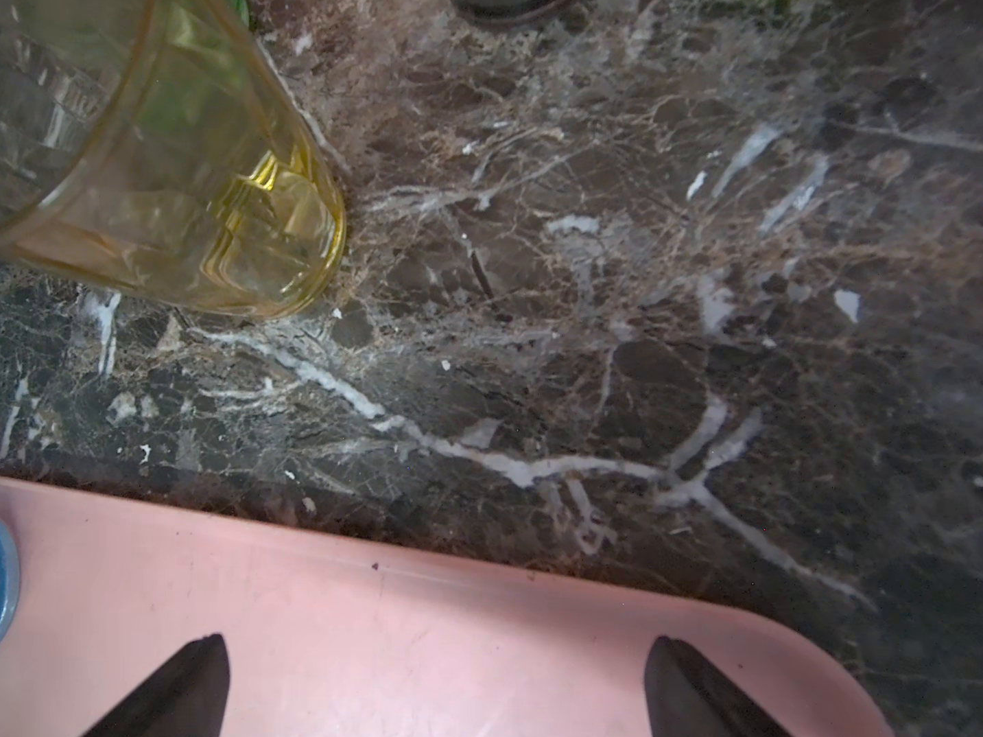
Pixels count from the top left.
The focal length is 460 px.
Measured from the fingertips in the gripper frame, the short yellow faceted tumbler lies 5.9 cm to the left, 8.9 cm up and 3.4 cm forward.
To point right at the salmon-pink tray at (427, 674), I need to shift 0.1 cm to the left and 4.5 cm down.
Counting only the direction the gripper points, the salmon-pink tray is ahead of the jaw tips by 3.0 cm.
